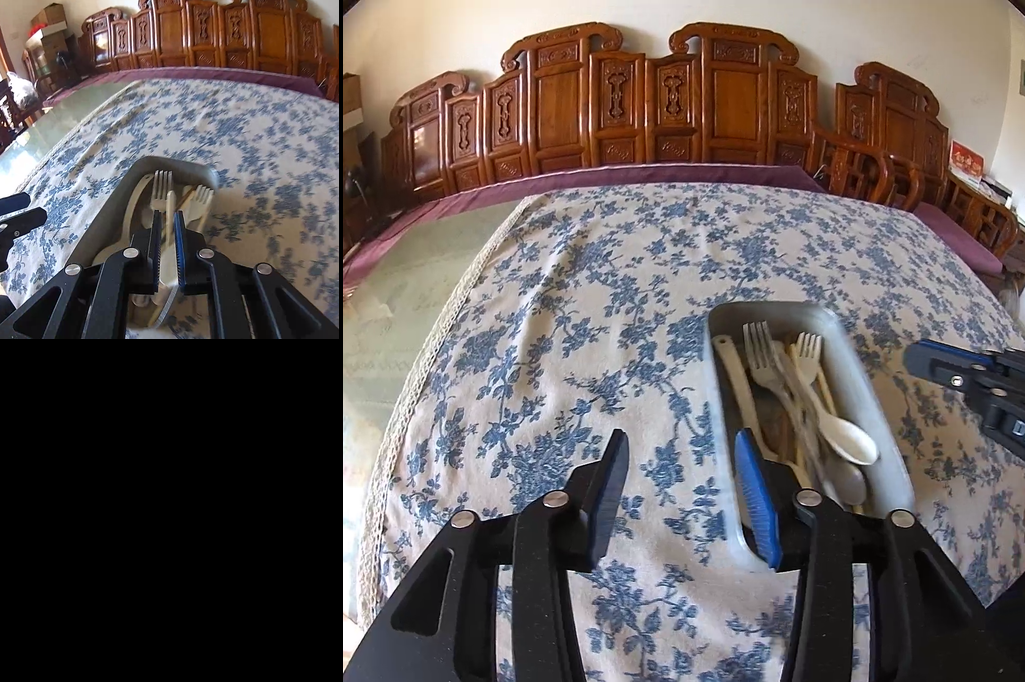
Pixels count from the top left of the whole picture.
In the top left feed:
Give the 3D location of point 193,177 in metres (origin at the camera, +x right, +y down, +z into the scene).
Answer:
(0.033, 0.012, 0.261)

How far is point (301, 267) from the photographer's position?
166mm

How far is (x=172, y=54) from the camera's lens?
1191 millimetres

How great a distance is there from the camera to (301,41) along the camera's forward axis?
0.74 meters

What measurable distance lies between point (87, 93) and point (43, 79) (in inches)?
41.51

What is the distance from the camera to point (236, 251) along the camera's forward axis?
0.20 m

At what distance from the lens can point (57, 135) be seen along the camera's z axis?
512 millimetres

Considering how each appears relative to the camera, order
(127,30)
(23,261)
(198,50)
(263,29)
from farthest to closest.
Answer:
(127,30), (198,50), (263,29), (23,261)

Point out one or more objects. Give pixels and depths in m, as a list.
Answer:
- tray (120, 203): 0.246 m
- fork (161, 191): 0.259 m

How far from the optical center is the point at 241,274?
7.1cm

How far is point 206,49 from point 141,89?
0.77m

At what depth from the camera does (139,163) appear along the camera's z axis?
26.8 centimetres

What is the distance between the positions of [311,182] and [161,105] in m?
0.42

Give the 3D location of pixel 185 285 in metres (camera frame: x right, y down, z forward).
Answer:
(0.007, 0.047, 0.066)

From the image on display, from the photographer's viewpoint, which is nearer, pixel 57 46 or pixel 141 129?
pixel 141 129

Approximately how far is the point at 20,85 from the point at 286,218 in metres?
2.19

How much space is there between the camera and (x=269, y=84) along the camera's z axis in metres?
0.80
